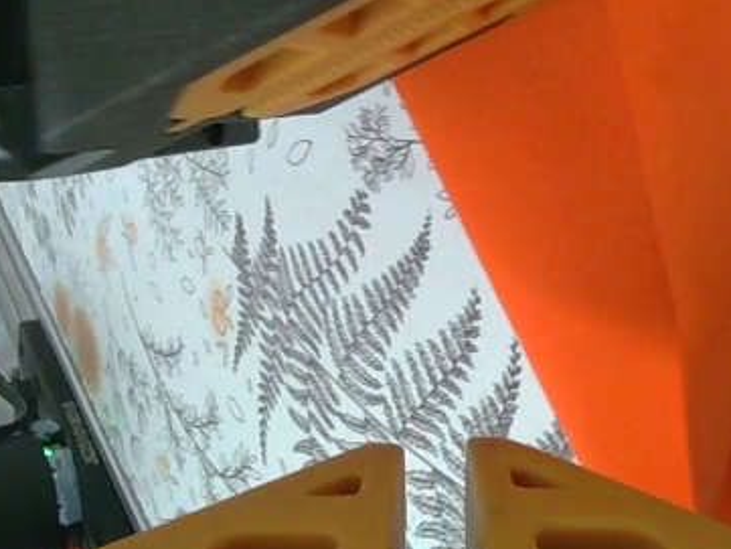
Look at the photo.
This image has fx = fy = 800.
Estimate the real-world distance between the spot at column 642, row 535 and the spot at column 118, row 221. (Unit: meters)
It's about 0.280 metres.
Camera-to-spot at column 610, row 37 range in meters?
Roughly 0.104 metres.
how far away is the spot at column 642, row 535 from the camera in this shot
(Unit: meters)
The depth is 0.072 metres.
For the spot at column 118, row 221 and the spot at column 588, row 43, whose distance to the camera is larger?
That would be the spot at column 118, row 221.
